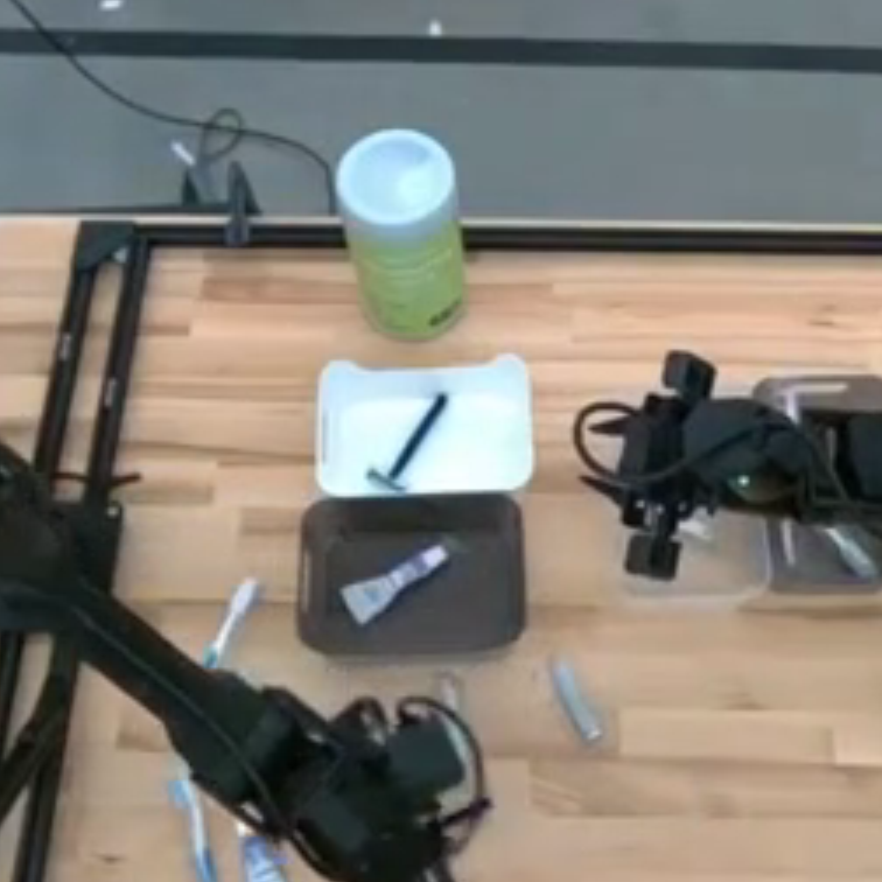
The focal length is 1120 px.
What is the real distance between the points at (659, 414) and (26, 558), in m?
0.478
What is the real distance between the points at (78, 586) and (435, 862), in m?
0.333
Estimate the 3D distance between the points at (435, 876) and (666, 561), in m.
0.289
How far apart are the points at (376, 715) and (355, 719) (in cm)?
1.7
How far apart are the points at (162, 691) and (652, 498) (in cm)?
36.2
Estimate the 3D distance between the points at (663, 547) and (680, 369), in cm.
14.2
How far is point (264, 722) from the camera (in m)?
0.714
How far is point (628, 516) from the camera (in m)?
0.891
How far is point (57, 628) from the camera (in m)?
0.653
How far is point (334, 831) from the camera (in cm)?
70.3
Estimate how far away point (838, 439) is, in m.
0.810
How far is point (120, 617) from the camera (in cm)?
67.2
